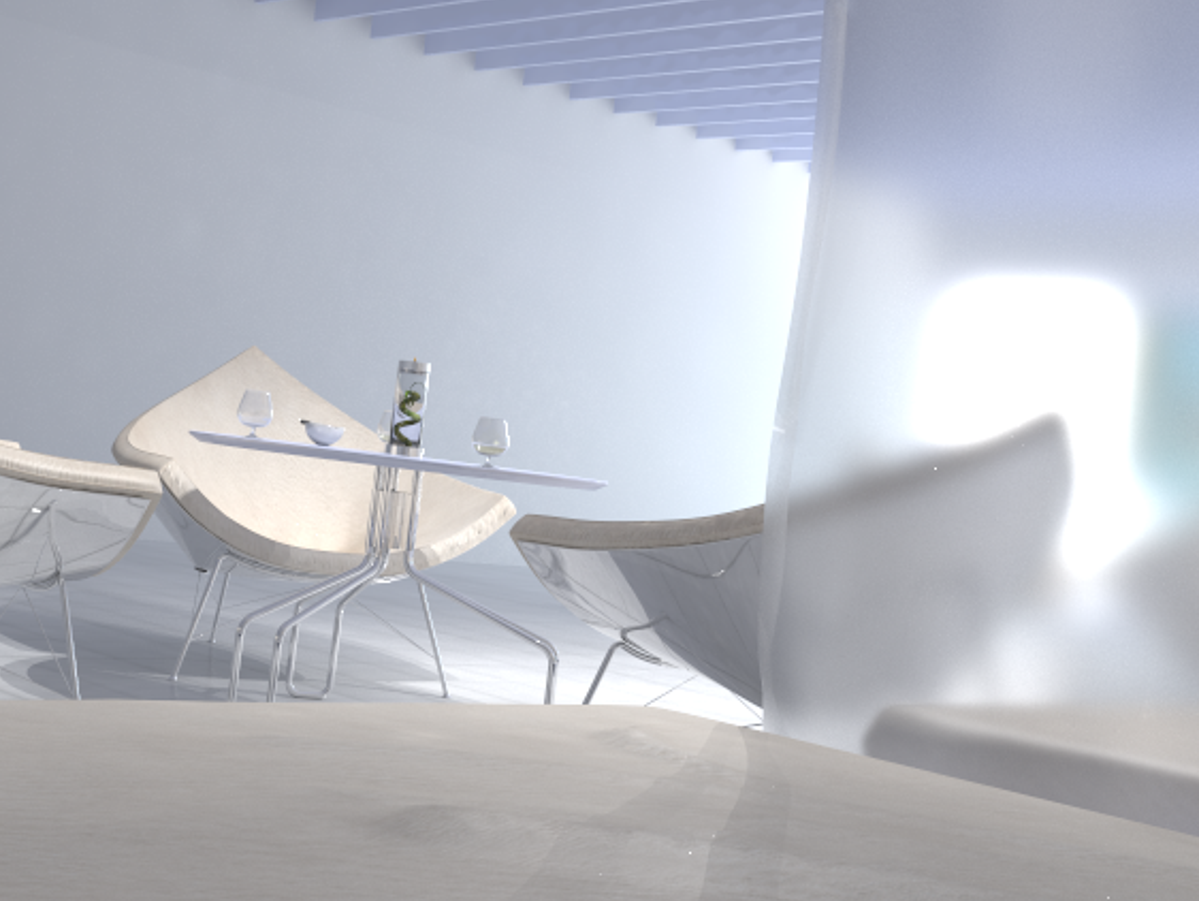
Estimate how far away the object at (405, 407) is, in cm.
367.7
